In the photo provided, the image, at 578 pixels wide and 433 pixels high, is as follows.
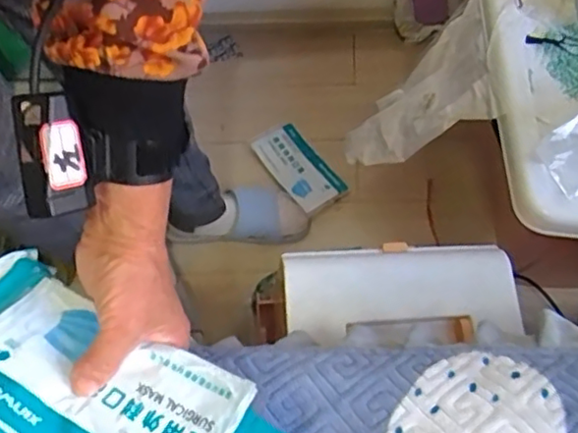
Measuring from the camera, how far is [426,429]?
1.393ft

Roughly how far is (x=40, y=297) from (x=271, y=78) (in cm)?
92.9

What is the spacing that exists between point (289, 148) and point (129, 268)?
0.779m

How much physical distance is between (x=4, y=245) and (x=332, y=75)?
0.680 meters

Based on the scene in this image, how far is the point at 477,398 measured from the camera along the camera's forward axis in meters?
0.437

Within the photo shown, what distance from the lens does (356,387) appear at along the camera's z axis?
460 mm

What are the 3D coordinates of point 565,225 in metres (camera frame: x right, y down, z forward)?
(0.317, 0.011, 0.672)

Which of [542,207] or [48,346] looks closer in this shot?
[48,346]

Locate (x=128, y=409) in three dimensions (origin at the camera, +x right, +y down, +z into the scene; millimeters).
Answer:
(-99, 121, 405)

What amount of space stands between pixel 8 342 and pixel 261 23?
1.011 meters

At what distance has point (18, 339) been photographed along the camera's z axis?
434 mm

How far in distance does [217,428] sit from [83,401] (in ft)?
0.294

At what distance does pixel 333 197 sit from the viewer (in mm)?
1098

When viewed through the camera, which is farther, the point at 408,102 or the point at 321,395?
the point at 408,102

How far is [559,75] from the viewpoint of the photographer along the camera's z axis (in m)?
0.753

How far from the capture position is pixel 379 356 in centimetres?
48.2

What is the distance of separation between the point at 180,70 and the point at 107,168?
0.254ft

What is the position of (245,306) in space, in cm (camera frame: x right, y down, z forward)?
(-7.8, 16.9, 117.7)

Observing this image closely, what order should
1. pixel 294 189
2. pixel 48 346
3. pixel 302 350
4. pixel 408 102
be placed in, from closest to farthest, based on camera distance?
pixel 48 346 → pixel 302 350 → pixel 408 102 → pixel 294 189

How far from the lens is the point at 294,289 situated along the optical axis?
26.55 inches

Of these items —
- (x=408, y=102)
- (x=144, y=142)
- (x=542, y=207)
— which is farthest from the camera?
(x=408, y=102)

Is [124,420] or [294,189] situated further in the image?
[294,189]

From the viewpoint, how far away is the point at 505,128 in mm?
721
